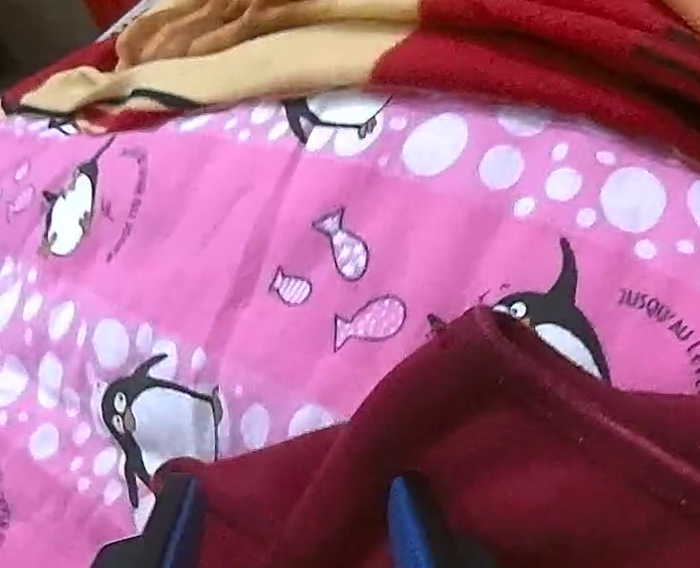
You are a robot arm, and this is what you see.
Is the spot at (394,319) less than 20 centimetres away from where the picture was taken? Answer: Yes.
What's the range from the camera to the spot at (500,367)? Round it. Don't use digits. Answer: Eleven centimetres.
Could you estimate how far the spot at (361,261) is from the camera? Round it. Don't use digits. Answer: Seventeen centimetres.
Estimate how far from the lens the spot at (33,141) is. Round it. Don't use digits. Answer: Twenty-nine centimetres.
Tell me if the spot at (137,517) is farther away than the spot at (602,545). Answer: Yes.
